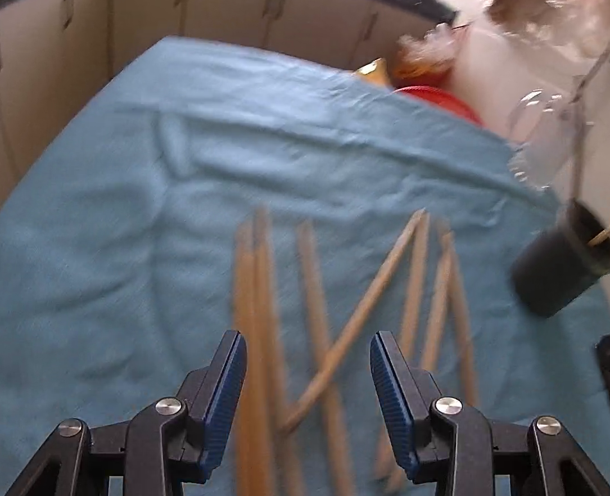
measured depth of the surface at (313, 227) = 275 mm
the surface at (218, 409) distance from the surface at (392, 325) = 181 mm
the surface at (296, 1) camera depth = 1106 mm
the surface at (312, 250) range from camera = 260 mm
